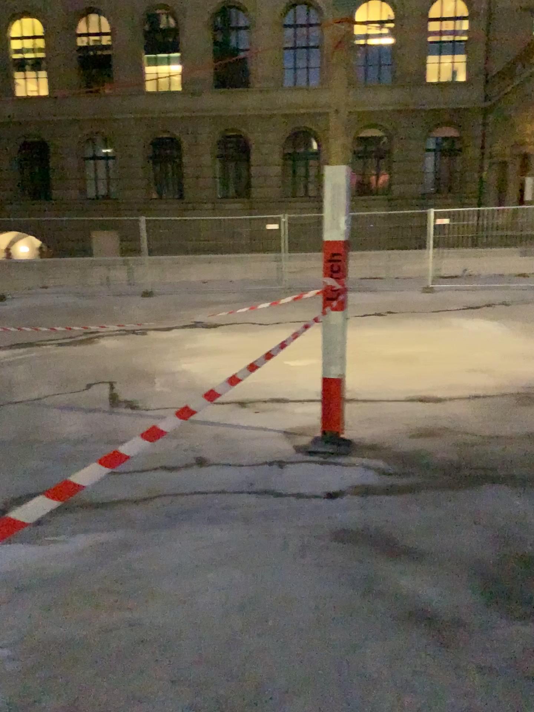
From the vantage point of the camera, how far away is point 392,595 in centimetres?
257

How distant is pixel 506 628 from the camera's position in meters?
2.33

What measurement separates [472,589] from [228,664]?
112cm

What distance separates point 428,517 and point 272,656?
4.45ft

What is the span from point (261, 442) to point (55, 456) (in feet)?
5.00

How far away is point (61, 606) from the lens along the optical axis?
8.55 ft

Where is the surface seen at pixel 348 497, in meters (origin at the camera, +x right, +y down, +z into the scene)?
(0.49, 0.90, 3.54)

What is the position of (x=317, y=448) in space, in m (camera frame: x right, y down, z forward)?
(0.37, 0.73, 4.31)

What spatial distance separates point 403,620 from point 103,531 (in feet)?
5.49

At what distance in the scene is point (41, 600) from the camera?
2.65 metres

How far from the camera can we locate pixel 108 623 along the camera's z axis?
2475 mm

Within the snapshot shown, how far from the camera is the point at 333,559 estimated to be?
2.88m

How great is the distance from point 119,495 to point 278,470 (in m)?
1.05

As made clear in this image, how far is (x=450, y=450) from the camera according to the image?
421 cm

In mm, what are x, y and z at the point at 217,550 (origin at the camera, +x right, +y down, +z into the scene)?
(-248, 1028, 2998)

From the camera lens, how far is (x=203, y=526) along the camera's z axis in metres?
3.27

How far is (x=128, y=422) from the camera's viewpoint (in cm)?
490
